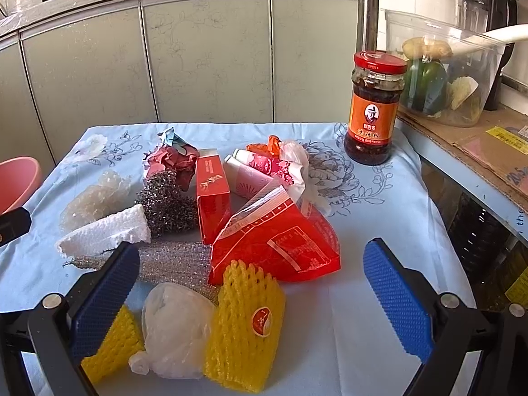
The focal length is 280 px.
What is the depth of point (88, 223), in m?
0.230
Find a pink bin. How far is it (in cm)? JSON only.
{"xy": [15, 187], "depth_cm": 38.8}
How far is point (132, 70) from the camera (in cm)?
74.1
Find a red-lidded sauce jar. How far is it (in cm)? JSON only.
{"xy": [377, 77], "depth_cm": 27.7}
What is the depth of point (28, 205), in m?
0.274
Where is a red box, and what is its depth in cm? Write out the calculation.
Position in the image: (213, 191)
Opposite edges: (197, 197), (229, 195)
Size in the image = sqrt((229 - 197)^2 + (197 - 195)^2) = 32 px
True size ≈ 2.3 cm
Distance = focal length * true size / size in the image = 280 * 2.3 / 32 = 20.1 cm
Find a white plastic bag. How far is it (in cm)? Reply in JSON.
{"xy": [176, 314], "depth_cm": 13.8}
